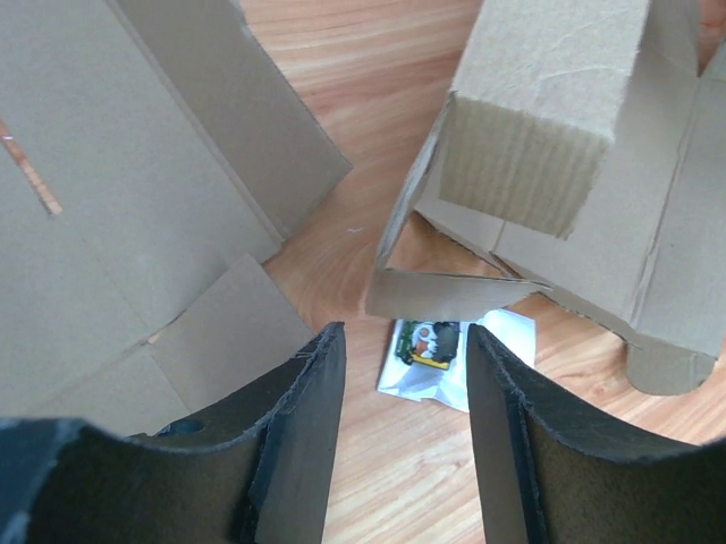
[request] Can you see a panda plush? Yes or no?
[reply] No.
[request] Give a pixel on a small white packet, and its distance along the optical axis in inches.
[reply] (442, 354), 9 inches
